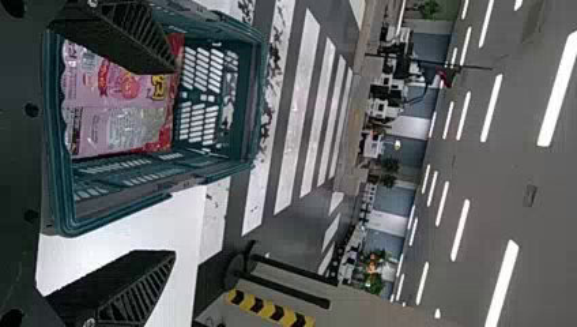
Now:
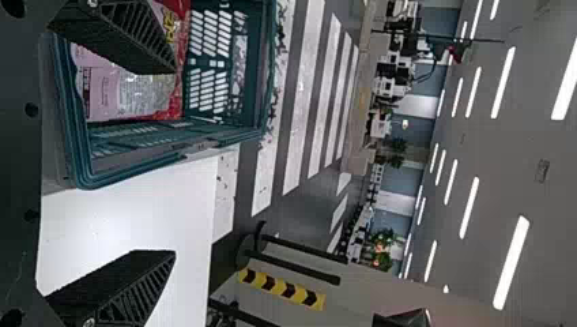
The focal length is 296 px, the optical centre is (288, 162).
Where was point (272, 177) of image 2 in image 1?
[264, 196]
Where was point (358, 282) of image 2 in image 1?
[347, 306]
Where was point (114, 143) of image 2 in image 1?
[101, 181]
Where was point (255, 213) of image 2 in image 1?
[245, 232]
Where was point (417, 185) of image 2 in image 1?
[409, 206]
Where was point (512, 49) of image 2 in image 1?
[499, 76]
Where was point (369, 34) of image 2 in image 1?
[363, 57]
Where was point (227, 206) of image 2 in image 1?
[217, 226]
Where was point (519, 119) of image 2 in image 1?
[507, 144]
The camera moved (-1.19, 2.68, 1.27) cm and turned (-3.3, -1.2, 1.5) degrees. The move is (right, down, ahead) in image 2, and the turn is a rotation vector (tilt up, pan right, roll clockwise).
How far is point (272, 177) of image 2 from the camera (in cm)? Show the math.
Same point in image 1: (264, 196)
Lens distortion: small
With the camera's turn undone = (264, 196) rotated by (3.3, 1.2, -1.5) degrees = (271, 179)
Disparity in y = 179 - 177 = 2 px, too small to triangulate
Depth by eye ~ 297.7 cm
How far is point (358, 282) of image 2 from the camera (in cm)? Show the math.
Same point in image 1: (347, 306)
Lens distortion: small
With the camera's turn undone = (347, 306) rotated by (3.3, 1.2, -1.5) degrees = (355, 284)
Disparity in x = 355 - 358 = -3 px, too small to triangulate
Depth by eye ~ 275.1 cm
